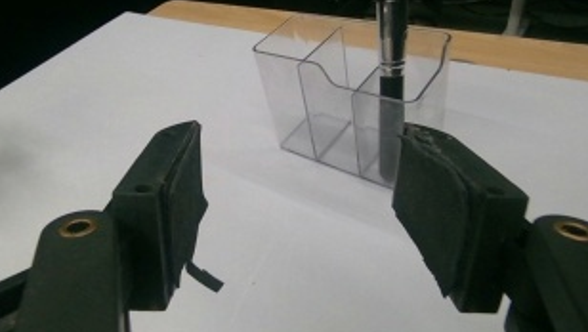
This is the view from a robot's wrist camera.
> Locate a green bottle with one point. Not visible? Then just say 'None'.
None
